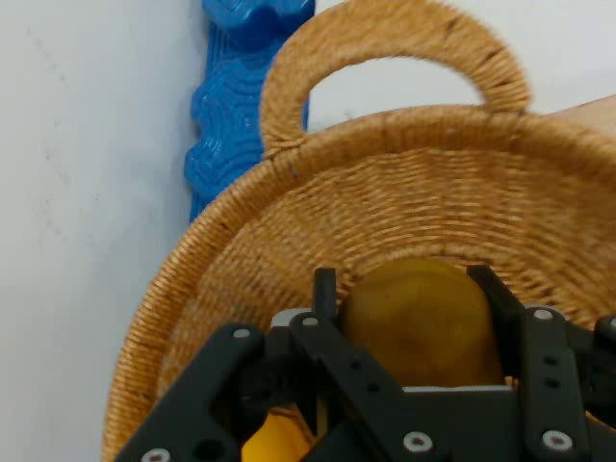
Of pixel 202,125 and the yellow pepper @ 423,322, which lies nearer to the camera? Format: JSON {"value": "yellow pepper @ 423,322"}
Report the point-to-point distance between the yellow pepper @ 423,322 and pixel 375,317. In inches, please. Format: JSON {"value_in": 0.5}
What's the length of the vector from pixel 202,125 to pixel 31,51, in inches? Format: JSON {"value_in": 5.4}
